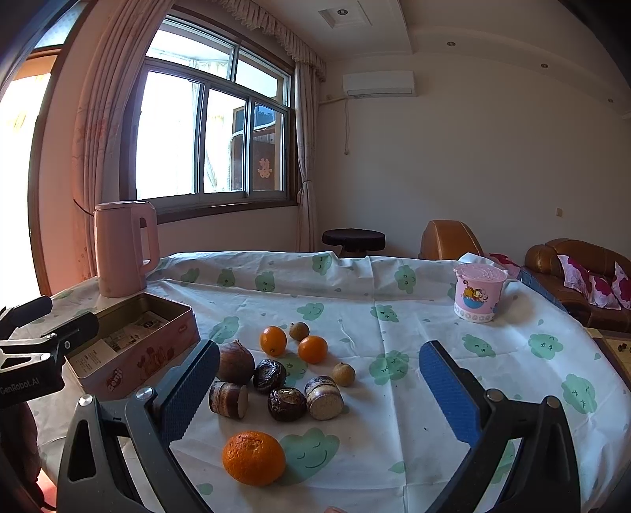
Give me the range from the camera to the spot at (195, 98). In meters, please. It's about 1.214 meters away.
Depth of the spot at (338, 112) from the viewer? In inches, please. Depth: 91.0 inches.
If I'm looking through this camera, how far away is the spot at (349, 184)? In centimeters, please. Close to 250.3 centimeters.
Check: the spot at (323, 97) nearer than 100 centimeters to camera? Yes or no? No.
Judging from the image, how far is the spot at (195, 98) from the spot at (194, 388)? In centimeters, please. 188.1 centimeters
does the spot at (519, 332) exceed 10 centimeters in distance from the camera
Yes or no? Yes.
